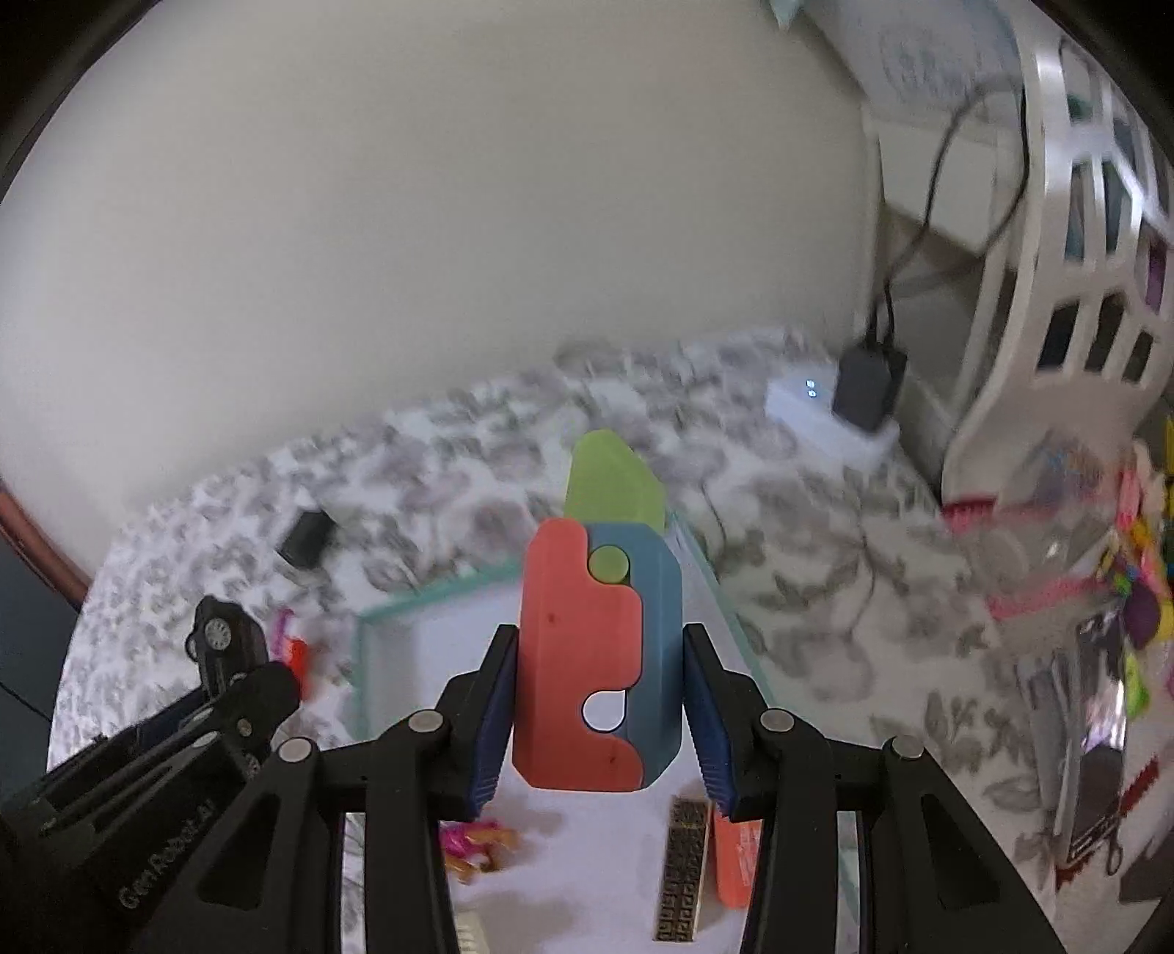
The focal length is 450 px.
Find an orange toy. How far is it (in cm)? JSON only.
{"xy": [580, 624], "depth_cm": 10.9}
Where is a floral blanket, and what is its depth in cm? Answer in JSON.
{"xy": [841, 571], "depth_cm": 27.5}
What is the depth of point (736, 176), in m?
0.359
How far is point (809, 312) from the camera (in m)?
0.481
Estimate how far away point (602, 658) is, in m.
0.104
